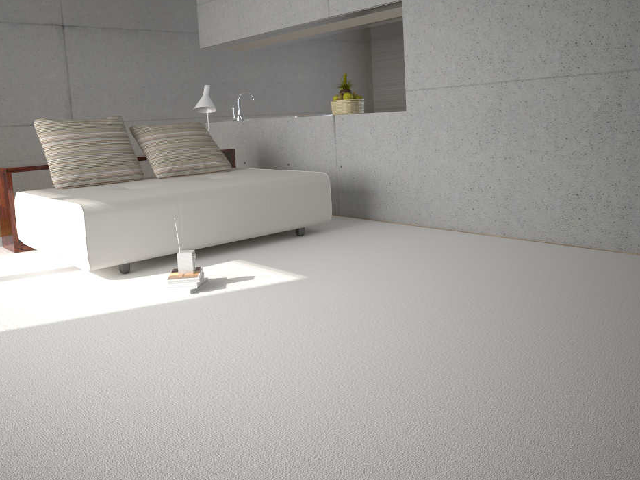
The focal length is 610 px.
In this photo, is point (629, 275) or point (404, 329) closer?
point (404, 329)

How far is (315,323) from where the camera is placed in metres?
2.99

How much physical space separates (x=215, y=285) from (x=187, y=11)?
19.4 ft

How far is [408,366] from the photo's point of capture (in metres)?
2.44

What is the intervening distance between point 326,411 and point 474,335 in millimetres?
911

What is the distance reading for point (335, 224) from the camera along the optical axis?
5660mm

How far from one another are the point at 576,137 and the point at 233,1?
4450 mm

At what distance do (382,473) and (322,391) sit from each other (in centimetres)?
55

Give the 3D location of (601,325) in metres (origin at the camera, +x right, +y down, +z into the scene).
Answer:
(1.26, 0.38, 2.77)

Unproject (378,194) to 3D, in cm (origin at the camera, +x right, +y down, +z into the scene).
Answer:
(54, -43, 566)

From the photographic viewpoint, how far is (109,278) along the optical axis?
13.4 feet

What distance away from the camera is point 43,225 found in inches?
176

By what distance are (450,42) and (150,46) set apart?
4.87 meters

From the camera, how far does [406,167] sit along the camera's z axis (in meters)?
5.33

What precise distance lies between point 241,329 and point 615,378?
161 cm

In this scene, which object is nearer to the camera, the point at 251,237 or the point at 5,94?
the point at 251,237

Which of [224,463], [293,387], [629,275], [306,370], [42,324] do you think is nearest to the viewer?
[224,463]

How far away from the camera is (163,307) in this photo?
337 cm

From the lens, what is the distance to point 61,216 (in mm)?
4122

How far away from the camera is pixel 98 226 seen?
3929 millimetres

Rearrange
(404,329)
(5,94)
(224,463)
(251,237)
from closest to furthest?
(224,463), (404,329), (251,237), (5,94)

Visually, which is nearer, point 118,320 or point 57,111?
point 118,320

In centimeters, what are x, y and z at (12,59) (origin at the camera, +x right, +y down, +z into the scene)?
(-366, -214, 700)
